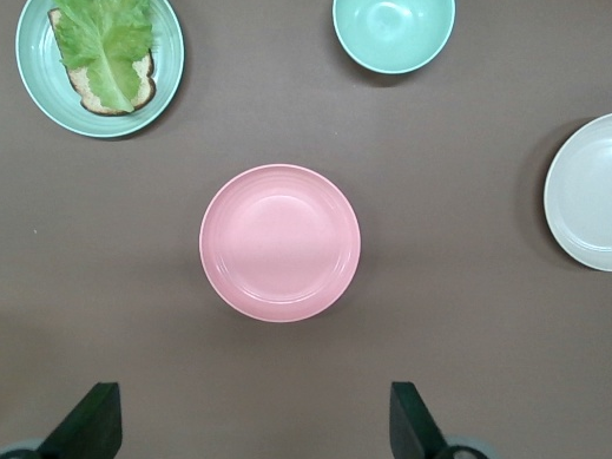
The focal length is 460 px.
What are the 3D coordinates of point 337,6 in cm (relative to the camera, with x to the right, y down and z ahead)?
(3.6, -25.1, 50.9)

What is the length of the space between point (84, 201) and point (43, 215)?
0.190 ft

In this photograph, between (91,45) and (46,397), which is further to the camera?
(46,397)

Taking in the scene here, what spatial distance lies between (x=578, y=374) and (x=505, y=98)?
37.6cm

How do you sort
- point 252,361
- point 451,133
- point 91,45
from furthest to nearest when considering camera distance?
point 252,361
point 451,133
point 91,45

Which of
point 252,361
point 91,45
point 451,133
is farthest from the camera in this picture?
point 252,361

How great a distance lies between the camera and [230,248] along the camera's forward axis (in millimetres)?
578

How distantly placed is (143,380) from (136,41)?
0.431m

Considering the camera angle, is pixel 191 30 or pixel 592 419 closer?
pixel 191 30

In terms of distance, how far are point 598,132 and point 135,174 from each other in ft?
1.869

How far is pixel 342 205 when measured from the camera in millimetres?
554

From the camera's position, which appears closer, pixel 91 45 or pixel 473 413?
pixel 91 45

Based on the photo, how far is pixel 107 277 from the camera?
584 mm

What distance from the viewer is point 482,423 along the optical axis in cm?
62.8

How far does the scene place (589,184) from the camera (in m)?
0.574

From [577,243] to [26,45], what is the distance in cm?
71.4

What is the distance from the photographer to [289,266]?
0.586m

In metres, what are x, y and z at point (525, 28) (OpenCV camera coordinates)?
(0.264, -0.242, 0.554)

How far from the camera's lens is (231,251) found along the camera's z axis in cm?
57.9

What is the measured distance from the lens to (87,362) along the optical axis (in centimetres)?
60.0

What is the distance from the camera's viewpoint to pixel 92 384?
60.5 centimetres

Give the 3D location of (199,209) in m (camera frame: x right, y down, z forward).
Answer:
(-0.135, -0.026, 0.576)

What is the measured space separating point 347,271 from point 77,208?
1.155 ft
